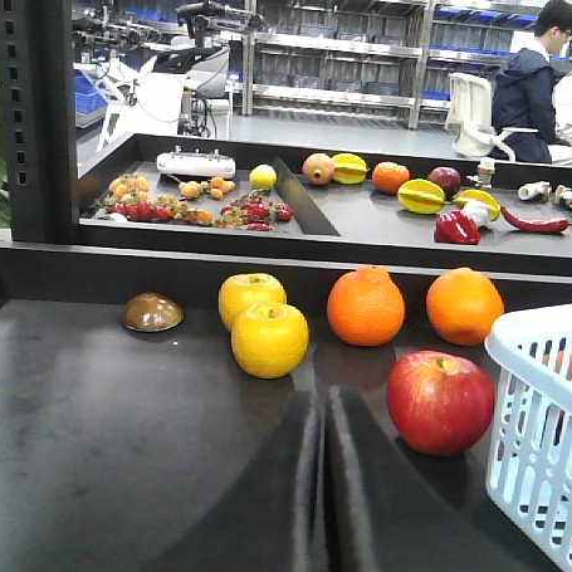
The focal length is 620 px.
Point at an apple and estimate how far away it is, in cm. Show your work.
Location: (440, 395)
Endpoints: (431, 454), (447, 354)
Span in pixels = √((447 - 431)² + (454 - 354)²) = 101 px
Real span ≈ 9.2 cm
Distance from the camera = focal length · real span / span in pixels = 620 · 9.2 / 101 = 56.5 cm
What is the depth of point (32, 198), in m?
0.786
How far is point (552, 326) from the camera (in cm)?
51.1
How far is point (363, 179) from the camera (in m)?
1.570
